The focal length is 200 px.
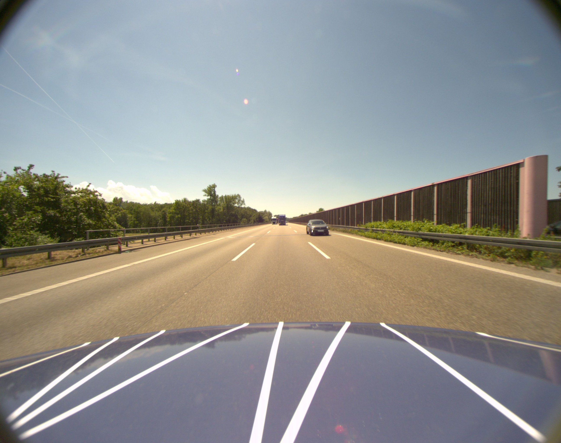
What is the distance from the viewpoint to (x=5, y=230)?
898 cm

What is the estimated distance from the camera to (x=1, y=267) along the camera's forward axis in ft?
22.8

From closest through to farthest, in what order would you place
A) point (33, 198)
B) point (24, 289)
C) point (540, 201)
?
point (24, 289), point (540, 201), point (33, 198)

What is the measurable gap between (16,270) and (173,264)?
5.04 meters

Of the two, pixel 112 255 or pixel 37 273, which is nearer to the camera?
pixel 37 273

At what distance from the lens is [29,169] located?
13.5 metres

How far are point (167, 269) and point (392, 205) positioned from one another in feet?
51.9

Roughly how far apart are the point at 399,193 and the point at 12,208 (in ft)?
73.9

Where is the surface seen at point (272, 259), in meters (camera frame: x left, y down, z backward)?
(0.40, 1.56, -8.58)

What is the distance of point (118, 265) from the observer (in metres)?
8.08

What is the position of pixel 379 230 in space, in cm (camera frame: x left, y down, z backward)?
(-724, 50, -1453)

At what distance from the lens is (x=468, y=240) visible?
25.1 ft

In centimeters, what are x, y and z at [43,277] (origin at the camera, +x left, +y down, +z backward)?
(768, 174, -635)

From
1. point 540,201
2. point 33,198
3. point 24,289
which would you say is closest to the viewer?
point 24,289

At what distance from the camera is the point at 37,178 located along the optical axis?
13.4 meters

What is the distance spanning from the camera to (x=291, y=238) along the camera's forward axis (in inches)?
698

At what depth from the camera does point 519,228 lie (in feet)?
23.9

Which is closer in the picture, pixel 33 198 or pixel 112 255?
pixel 112 255

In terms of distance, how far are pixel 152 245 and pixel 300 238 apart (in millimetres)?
11261

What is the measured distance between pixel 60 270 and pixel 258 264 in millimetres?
7452

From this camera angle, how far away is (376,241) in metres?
13.8

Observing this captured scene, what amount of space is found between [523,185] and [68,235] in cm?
2282

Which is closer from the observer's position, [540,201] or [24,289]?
[24,289]
